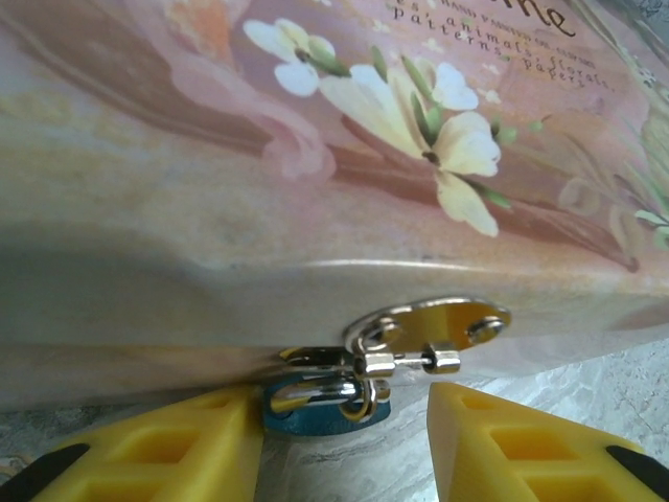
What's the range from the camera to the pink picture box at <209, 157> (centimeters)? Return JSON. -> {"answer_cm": 3.9}
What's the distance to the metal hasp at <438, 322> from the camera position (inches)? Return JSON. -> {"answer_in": 1.9}
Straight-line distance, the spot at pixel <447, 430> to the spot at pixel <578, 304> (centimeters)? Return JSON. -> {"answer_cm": 3.6}
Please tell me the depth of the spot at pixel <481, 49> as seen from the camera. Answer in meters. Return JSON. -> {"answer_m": 0.072}
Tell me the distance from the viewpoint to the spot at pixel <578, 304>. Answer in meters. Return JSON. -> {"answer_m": 0.055}
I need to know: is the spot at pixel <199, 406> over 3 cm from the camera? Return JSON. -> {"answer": true}
